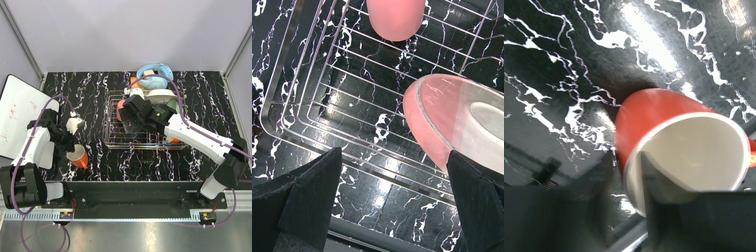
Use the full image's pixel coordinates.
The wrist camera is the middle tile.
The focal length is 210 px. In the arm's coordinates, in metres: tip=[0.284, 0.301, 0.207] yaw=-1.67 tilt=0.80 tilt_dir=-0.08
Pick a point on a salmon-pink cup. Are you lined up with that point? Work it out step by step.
Salmon-pink cup: at (395, 17)
Where the gripper would land if it went straight down: (397, 131)
Offset right in the image ≈ 0.001 m
Offset up in the image ≈ 0.137 m
Image right, in the arm's axes = (cos(yaw), sin(yaw)) = (cos(-1.67), sin(-1.67)) = (-0.099, -0.995)
Image up, in the arm's axes = (-sin(yaw), cos(yaw)) = (0.995, -0.099)
Move = offset right × image right + offset up × image up = 0.001 × (-0.099, -0.995) + 0.137 × (0.995, -0.099) = (0.136, -0.015) m
Target = tip + move = (0.284, 0.301) + (0.136, -0.015) = (0.420, 0.286) m
Distance to move = √(0.136² + (-0.015)²) = 0.137 m
Lined up (within 0.02 m)? 0.137 ≥ 0.02, so no
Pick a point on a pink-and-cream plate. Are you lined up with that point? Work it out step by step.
Pink-and-cream plate: at (477, 126)
Where the gripper would land if it went straight down: (397, 131)
Offset right in the image ≈ 0.077 m
Offset up in the image ≈ 0.017 m
Image right, in the arm's axes = (cos(yaw), sin(yaw)) = (cos(-1.67), sin(-1.67)) = (-0.099, -0.995)
Image up, in the arm's axes = (-sin(yaw), cos(yaw)) = (0.995, -0.099)
Move = offset right × image right + offset up × image up = 0.077 × (-0.099, -0.995) + 0.017 × (0.995, -0.099) = (0.009, -0.078) m
Target = tip + move = (0.284, 0.301) + (0.009, -0.078) = (0.293, 0.223) m
Distance to move = √(0.009² + (-0.078)²) = 0.079 m
Lined up (within 0.02 m)? 0.079 ≥ 0.02, so no
